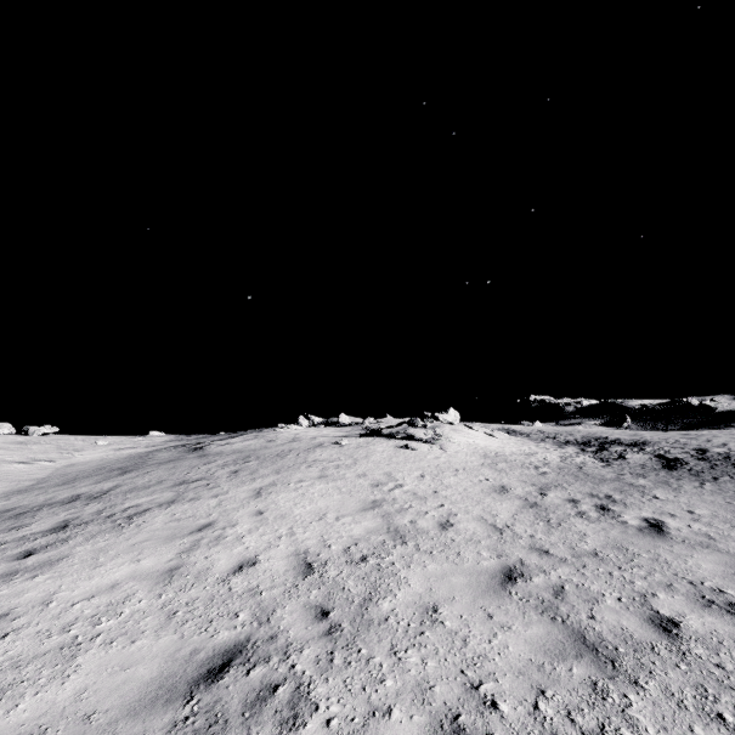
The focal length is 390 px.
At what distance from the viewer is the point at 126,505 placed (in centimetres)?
958

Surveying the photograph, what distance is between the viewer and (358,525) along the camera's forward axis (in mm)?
8220

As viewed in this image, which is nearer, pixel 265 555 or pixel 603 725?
pixel 603 725

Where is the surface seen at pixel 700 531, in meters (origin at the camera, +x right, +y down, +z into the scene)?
(6.50, 3.24, 7.58)

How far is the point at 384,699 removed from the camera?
357 centimetres

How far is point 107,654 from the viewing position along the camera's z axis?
4.33 meters

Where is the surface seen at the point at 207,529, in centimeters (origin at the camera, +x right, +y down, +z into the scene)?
(-326, 333, 789)

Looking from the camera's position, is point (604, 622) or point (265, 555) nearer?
point (604, 622)

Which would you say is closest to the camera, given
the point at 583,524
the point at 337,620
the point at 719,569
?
the point at 337,620

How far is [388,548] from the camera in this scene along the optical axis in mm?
7127

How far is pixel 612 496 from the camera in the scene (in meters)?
10.4

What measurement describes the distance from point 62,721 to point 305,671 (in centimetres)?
215

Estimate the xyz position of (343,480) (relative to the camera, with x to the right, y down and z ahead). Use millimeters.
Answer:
(-716, 3409, 11508)

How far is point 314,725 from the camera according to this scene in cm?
331

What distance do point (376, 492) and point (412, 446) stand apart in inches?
224

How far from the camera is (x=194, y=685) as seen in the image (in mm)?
3837

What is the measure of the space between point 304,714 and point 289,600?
2030mm

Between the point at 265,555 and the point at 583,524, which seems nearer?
the point at 265,555

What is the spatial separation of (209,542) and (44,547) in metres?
3.14

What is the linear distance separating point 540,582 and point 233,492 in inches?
304

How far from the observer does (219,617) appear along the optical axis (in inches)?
197

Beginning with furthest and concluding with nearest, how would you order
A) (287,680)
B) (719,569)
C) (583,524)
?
(583,524) → (719,569) → (287,680)

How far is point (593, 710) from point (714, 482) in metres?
11.5
